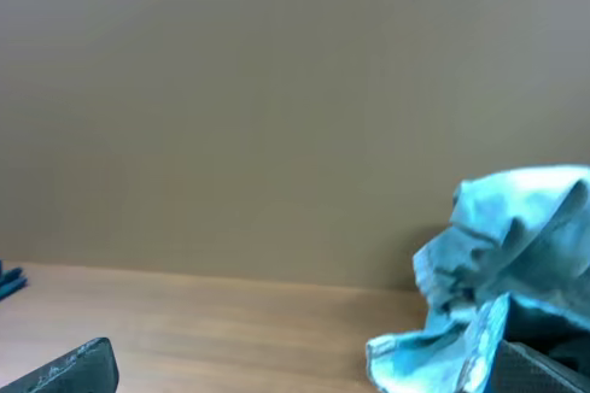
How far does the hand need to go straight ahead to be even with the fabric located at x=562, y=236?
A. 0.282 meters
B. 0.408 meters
A. 0.282 meters
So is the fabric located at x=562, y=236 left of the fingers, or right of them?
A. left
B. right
B. right
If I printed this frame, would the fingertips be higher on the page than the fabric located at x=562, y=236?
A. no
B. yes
A. no
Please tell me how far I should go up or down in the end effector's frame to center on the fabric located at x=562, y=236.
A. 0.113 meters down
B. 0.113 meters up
A. 0.113 meters down
